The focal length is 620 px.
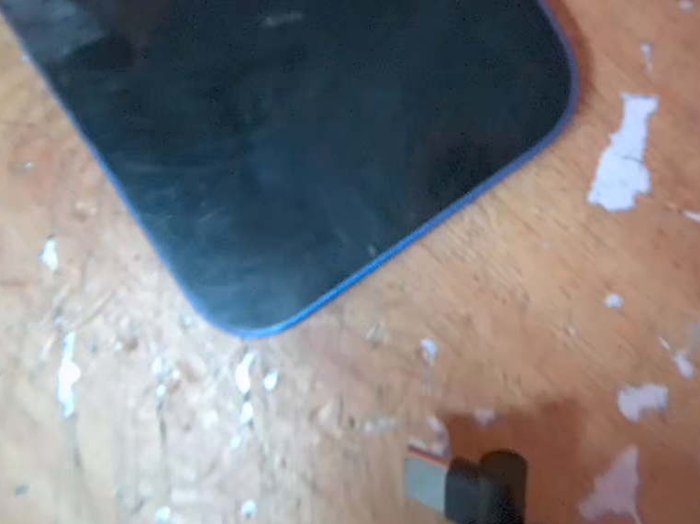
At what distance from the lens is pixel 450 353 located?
106 millimetres

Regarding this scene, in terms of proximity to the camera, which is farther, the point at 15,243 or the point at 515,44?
the point at 15,243

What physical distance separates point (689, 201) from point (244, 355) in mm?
80

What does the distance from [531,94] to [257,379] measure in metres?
0.064

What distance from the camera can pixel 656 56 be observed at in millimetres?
95

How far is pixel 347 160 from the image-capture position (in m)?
0.101

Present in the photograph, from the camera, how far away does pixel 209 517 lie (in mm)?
116

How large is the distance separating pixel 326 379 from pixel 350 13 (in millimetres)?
57

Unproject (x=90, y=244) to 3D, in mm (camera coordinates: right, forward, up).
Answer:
(-41, 116, 3)

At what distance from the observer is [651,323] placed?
0.098 metres

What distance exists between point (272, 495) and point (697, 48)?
0.102 metres

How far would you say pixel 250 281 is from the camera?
0.341 ft

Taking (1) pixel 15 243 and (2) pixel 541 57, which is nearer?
(2) pixel 541 57

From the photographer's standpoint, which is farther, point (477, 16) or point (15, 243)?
point (15, 243)

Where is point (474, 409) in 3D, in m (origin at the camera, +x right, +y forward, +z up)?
(0.022, 0.106, -0.024)

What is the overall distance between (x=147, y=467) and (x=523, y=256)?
0.233ft

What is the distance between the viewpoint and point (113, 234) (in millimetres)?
115

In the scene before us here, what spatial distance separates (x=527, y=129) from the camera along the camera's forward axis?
0.314 ft

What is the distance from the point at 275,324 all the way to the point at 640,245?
6.1cm

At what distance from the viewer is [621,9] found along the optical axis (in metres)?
0.096

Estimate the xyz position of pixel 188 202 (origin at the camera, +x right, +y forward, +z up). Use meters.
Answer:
(-0.024, 0.106, 0.009)
